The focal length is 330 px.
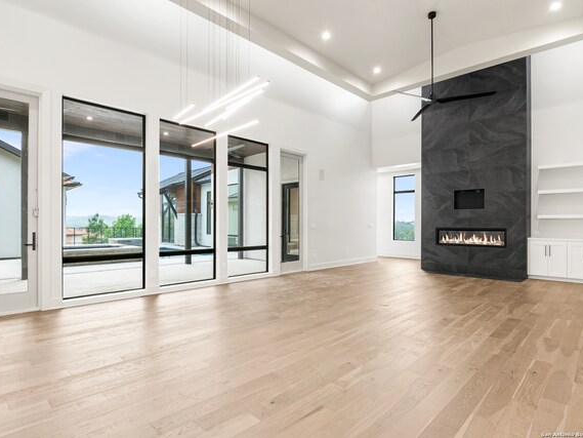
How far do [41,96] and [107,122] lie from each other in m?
0.83

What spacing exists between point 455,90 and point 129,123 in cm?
685

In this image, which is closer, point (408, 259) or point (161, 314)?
point (161, 314)

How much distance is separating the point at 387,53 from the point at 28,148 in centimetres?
613

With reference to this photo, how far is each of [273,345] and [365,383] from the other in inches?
40.7

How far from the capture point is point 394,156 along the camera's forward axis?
9530mm

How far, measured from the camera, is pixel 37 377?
2.45m

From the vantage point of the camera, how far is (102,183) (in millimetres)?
5114

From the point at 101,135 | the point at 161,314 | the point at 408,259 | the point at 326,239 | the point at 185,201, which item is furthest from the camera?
the point at 408,259

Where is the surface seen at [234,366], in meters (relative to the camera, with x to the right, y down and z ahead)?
(-0.45, 1.16, 2.59)

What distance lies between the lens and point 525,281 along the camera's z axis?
6.38 metres

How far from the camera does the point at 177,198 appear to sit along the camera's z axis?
5829mm

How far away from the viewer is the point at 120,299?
16.2ft

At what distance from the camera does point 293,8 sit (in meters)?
5.08

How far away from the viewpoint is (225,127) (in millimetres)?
6354

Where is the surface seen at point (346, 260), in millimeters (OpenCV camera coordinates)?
(1533, 1132, 9027)

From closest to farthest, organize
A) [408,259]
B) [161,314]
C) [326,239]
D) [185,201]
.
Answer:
1. [161,314]
2. [185,201]
3. [326,239]
4. [408,259]

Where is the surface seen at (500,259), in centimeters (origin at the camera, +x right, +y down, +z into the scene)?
(434, 83, 670)

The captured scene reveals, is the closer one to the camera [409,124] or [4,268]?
[4,268]

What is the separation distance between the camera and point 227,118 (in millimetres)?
6384

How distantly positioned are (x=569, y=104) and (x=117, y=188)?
8714mm

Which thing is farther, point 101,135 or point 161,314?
point 101,135

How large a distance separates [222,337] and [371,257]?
7.34 metres
